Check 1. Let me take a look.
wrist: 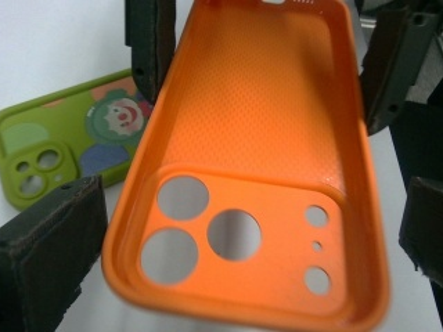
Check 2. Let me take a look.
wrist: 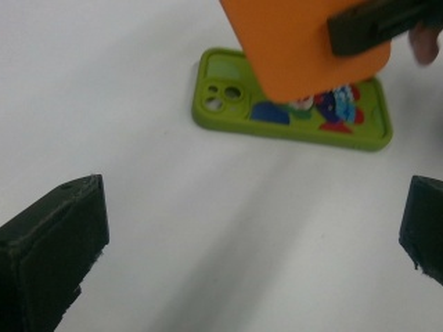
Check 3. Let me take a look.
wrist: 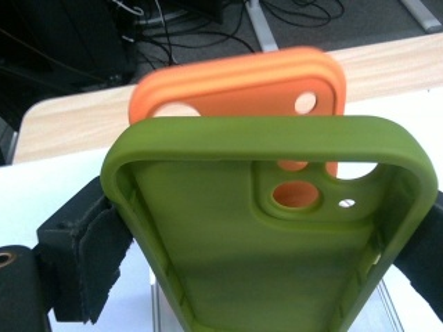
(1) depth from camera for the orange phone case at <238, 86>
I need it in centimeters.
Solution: 9.4 cm
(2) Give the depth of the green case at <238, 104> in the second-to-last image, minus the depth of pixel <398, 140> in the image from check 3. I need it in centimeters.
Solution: 15.7 cm
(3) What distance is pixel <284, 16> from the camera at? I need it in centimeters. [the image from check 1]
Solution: 15.0 cm
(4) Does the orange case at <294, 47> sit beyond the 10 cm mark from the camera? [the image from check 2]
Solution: yes
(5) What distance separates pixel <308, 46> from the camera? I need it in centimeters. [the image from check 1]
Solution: 13.4 cm
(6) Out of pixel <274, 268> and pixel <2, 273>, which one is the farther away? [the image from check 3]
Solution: pixel <274, 268>
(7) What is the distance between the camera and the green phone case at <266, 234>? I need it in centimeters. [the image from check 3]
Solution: 8.7 cm
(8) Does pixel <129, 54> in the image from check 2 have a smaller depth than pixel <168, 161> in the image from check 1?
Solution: no
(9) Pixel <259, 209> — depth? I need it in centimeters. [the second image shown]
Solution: 19.3 cm
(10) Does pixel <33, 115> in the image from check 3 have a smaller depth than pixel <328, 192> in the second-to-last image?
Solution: no
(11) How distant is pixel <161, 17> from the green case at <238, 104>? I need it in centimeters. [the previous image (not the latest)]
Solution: 12.4 cm
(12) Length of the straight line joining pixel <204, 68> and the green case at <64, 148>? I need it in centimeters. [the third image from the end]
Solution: 11.6 cm
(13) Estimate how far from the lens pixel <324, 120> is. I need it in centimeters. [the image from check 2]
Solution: 22.1 cm
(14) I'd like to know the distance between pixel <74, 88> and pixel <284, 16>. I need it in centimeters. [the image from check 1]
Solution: 14.5 cm
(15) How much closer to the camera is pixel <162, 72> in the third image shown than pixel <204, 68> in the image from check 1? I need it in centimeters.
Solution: 2.2 cm
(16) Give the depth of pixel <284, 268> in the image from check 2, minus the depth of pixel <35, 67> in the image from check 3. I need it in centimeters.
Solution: -93.3 cm
